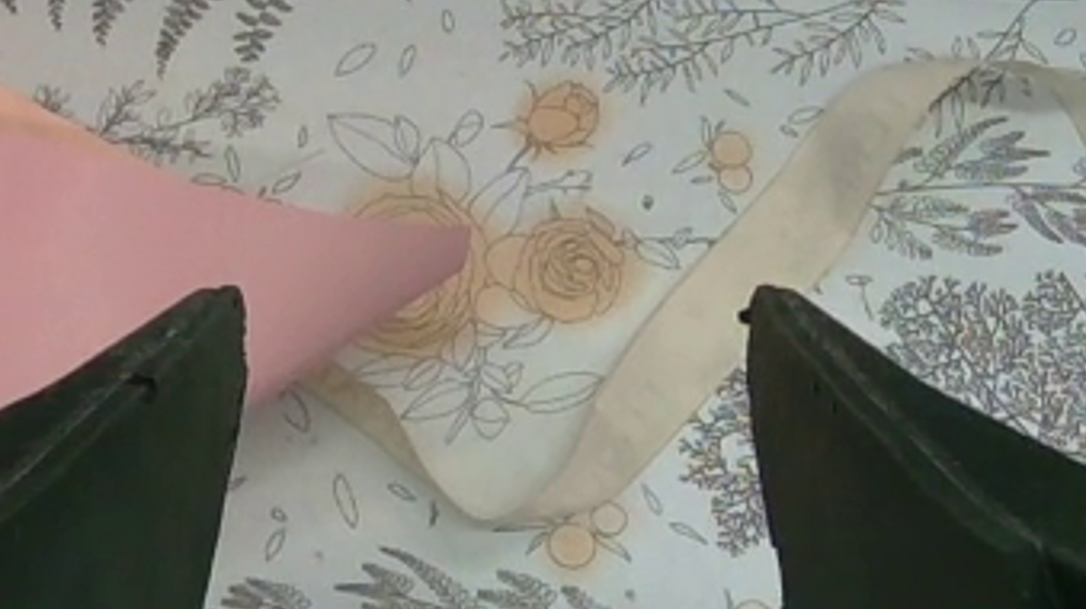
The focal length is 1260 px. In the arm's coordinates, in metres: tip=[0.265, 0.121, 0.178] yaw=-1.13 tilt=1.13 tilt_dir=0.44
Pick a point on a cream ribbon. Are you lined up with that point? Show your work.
Cream ribbon: at (799, 229)
Where the gripper would land if it went straight down: (494, 408)
Error right in the image ≈ 0.078 m
Error up in the image ≈ 0.045 m
Image right, in the arm's axes = (cos(yaw), sin(yaw)) = (cos(-1.13), sin(-1.13)) = (0.427, -0.904)
Image up, in the arm's axes = (-sin(yaw), cos(yaw)) = (0.904, 0.427)
Move = error right * image right + error up * image up = 0.078 * (0.427, -0.904) + 0.045 * (0.904, 0.427) = (0.074, -0.051) m
Goal = tip + move = (0.265, 0.121) + (0.074, -0.051) = (0.339, 0.070) m
Length of the move = sqrt(0.074^2 + (-0.051)^2) = 0.090 m
Lined up (within 0.02 m)? 0.090 >= 0.02, so no
